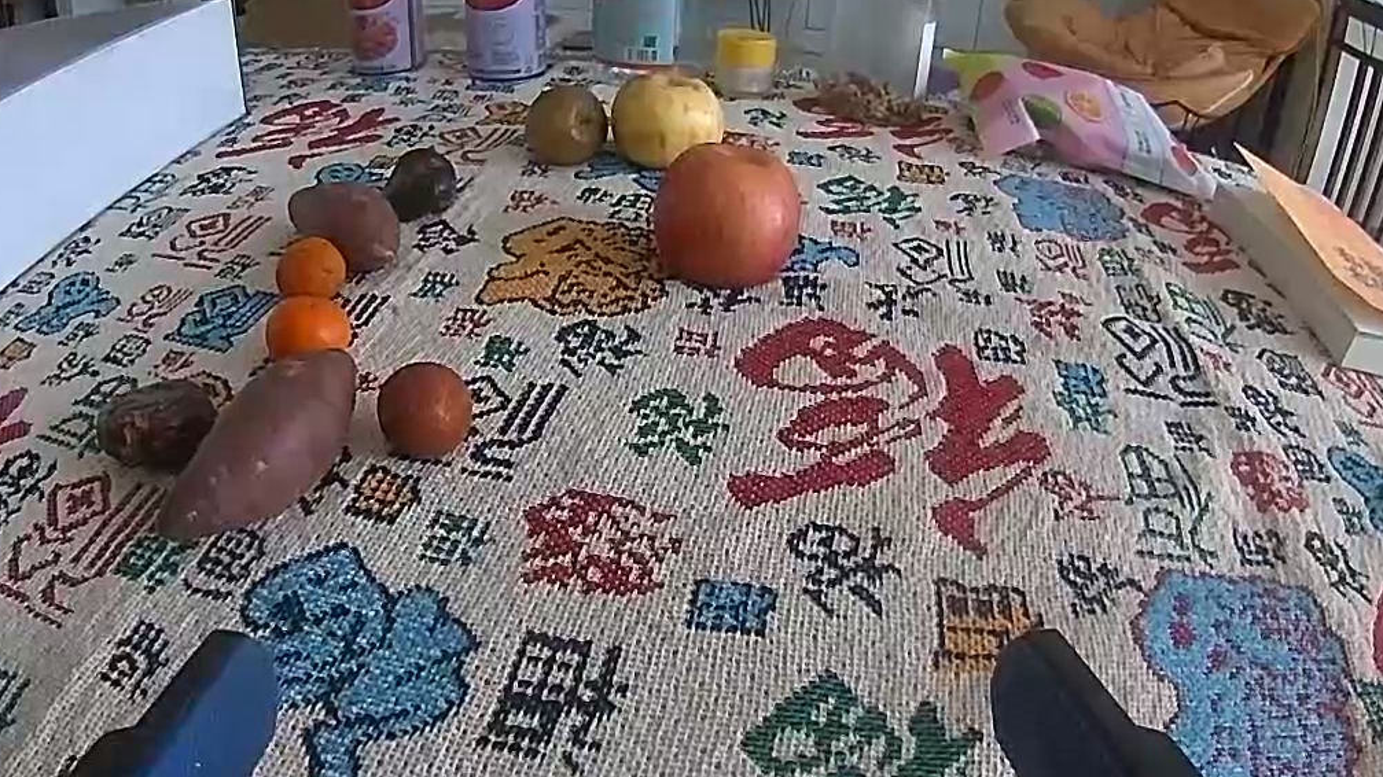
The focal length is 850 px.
> Please check if the red apple @ 727,206's width goes beyond 2.7 cm. Return JSON.
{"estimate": true}
> Which object lies further away from the lens, the book or the snack bag? Return JSON.
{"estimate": "snack bag"}
